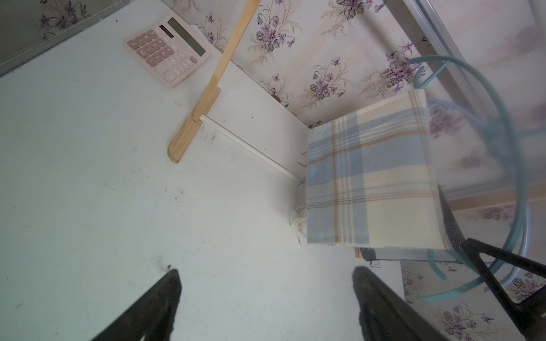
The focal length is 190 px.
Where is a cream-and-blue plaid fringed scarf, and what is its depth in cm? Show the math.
Location: (374, 201)
Edge pixels: (356, 110), (380, 246)
Size in pixels = sqrt((380 - 356)^2 + (246 - 110)^2) = 138 px
Actual size ≈ 24.2 cm
Distance = focal length * actual size / size in pixels = 190 * 24.2 / 138 = 33.3 cm
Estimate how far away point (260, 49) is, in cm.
55.3
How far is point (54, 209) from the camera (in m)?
0.262
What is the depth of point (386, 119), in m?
0.343
